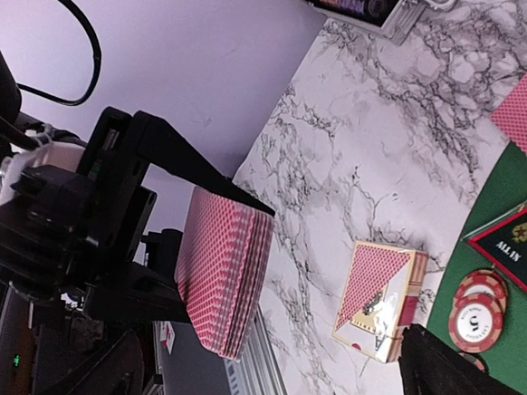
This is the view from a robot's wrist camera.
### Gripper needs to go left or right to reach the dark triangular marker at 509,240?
Right.

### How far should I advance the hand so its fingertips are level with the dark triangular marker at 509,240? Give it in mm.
Around 69mm.

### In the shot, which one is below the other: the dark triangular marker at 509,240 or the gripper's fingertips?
The gripper's fingertips.

